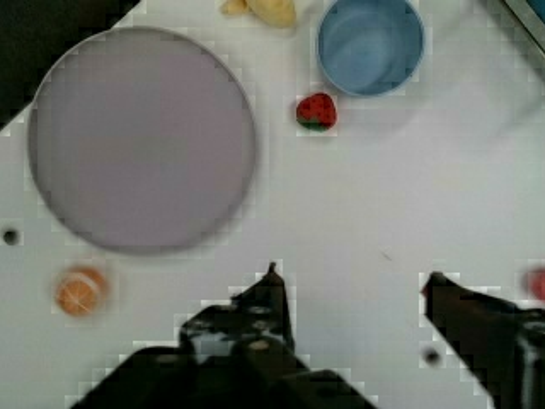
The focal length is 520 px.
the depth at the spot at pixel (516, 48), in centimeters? 60.6 centimeters
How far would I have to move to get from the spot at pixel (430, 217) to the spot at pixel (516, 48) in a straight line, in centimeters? 21.7 centimeters
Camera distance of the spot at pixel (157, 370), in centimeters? 9.9 centimeters
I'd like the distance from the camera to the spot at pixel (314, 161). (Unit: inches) 23.2 inches
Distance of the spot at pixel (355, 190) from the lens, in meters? 0.593 meters
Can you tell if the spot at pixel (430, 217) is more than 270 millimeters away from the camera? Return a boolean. True
